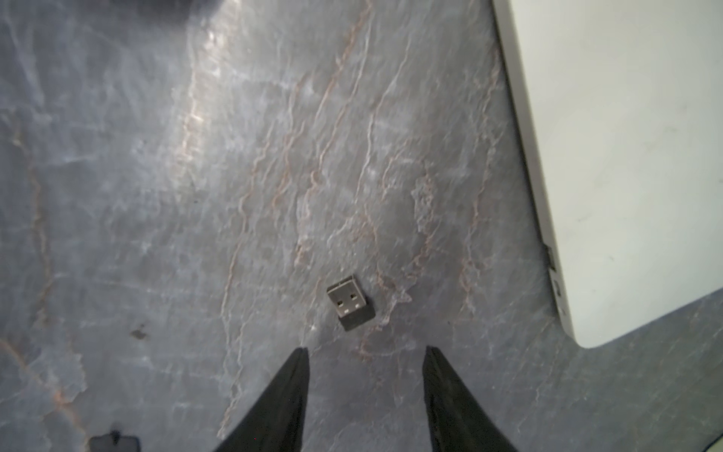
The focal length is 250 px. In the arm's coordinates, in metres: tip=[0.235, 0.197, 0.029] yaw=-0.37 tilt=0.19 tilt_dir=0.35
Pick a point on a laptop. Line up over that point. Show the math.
Laptop: pixel (626, 156)
Where the gripper would land: (359, 328)
Gap right in the image ≈ 0.091 m
Gap up in the image ≈ 0.070 m
Image right, in the arm's axes = (cos(yaw), sin(yaw)) = (cos(-0.37), sin(-0.37)) = (0.932, -0.362)
Image up, in the arm's axes = (-sin(yaw), cos(yaw)) = (0.362, 0.932)
Move = gap right × image right + gap up × image up = 0.091 × (0.932, -0.362) + 0.070 × (0.362, 0.932) = (0.110, 0.032) m
Target = tip + move = (0.235, 0.197) + (0.110, 0.032) = (0.345, 0.229) m
Length of the move = √(0.110² + 0.032²) = 0.115 m
Already lined up (within 0.02 m)? 0.115 ≥ 0.02, so no
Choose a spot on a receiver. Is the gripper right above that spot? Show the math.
Receiver: pixel (351, 303)
Where the gripper would land: (359, 328)
Gap right in the image ≈ -0.003 m
Gap up in the image ≈ 0.013 m
Image right, in the arm's axes = (cos(yaw), sin(yaw)) = (cos(-0.37), sin(-0.37)) = (0.932, -0.362)
Image up, in the arm's axes = (-sin(yaw), cos(yaw)) = (0.362, 0.932)
Move = gap right × image right + gap up × image up = -0.003 × (0.932, -0.362) + 0.013 × (0.362, 0.932) = (0.002, 0.013) m
Target = tip + move = (0.235, 0.197) + (0.002, 0.013) = (0.237, 0.210) m
Length of the move = √(0.002² + 0.013²) = 0.013 m
Lined up (within 0.02 m)? 0.013 < 0.02, so yes
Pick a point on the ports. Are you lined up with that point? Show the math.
Ports: pixel (551, 257)
Where the gripper would land: (359, 328)
Gap right in the image ≈ 0.081 m
Gap up in the image ≈ 0.030 m
Image right, in the arm's axes = (cos(yaw), sin(yaw)) = (cos(-0.37), sin(-0.37)) = (0.932, -0.362)
Image up, in the arm's axes = (-sin(yaw), cos(yaw)) = (0.362, 0.932)
Move = gap right × image right + gap up × image up = 0.081 × (0.932, -0.362) + 0.030 × (0.362, 0.932) = (0.086, -0.001) m
Target = tip + move = (0.235, 0.197) + (0.086, -0.001) = (0.321, 0.196) m
Length of the move = √(0.086² + (-0.001)²) = 0.086 m
Lined up (within 0.02 m)? 0.086 ≥ 0.02, so no
